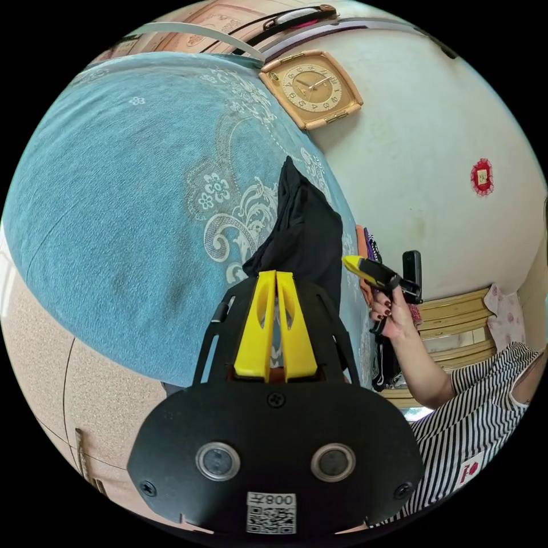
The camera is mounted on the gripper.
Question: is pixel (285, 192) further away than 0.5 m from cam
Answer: no

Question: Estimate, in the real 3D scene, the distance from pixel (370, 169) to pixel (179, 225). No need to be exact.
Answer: approx. 125 cm

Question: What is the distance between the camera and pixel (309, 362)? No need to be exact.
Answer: approx. 6 cm

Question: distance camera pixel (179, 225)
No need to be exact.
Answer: approx. 15 cm

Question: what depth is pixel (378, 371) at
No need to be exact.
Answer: approx. 112 cm

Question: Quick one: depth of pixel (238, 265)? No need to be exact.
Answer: approx. 22 cm

